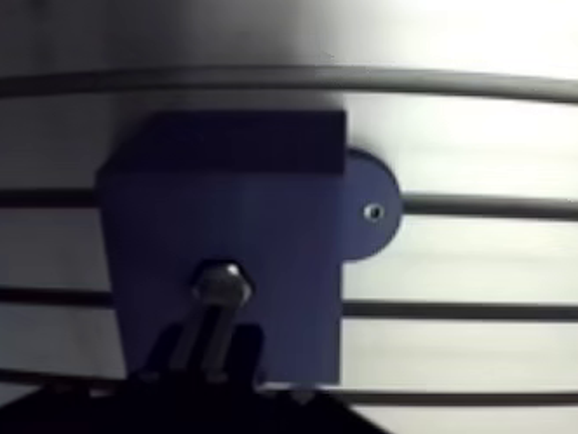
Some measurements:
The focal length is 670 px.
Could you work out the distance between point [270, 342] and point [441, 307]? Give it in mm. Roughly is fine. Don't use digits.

One hundred eight millimetres.

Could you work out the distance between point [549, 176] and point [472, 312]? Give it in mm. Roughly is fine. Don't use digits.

Seventy-two millimetres.

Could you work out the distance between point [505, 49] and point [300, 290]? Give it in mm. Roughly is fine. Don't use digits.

One hundred nineteen millimetres.

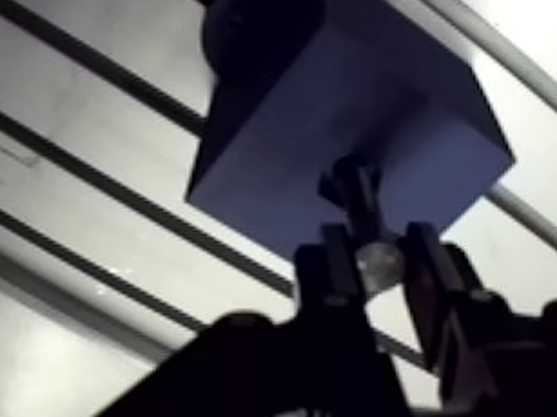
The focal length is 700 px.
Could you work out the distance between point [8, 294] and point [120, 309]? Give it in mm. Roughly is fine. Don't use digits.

Fifty-eight millimetres.

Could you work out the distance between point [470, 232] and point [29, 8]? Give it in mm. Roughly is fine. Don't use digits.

Two hundred thirteen millimetres.

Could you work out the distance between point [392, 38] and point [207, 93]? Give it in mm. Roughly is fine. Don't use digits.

Ninety millimetres.

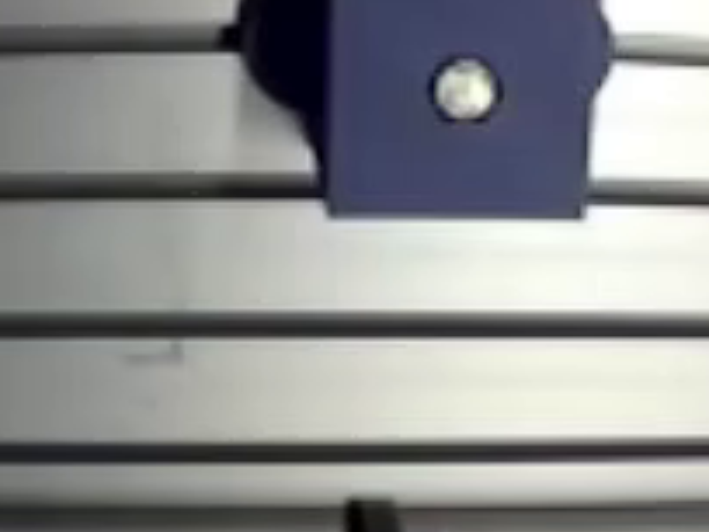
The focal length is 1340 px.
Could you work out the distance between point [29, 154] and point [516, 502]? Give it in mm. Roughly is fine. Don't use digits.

Two hundred eighteen millimetres.

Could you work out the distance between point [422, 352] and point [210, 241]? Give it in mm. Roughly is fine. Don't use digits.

Eighty-four millimetres.

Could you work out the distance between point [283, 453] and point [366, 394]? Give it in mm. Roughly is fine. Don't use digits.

Forty millimetres.

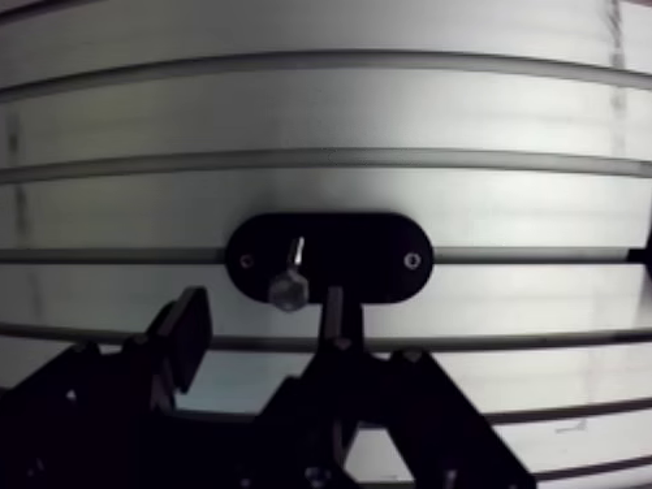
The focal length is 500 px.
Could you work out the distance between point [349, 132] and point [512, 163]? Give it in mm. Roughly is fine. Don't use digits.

Eighty-six millimetres.

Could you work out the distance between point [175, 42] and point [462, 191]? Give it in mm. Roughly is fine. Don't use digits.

One hundred sixty-eight millimetres.

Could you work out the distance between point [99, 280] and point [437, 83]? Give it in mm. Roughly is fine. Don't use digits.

Two hundred fourteen millimetres.

